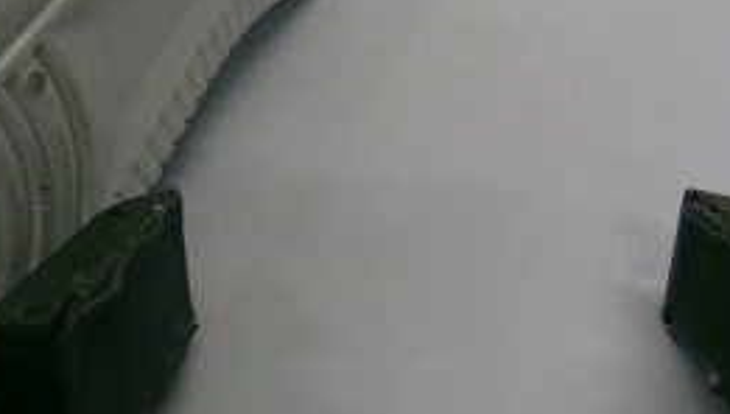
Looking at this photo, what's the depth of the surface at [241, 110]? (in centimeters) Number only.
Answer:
14.3
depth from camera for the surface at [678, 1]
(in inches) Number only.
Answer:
6.6
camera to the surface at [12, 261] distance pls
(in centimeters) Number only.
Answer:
8.6
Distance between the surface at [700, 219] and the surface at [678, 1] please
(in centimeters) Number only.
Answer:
11.3
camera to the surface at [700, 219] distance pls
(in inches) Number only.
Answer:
3.3
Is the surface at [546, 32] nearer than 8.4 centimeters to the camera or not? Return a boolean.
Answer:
false
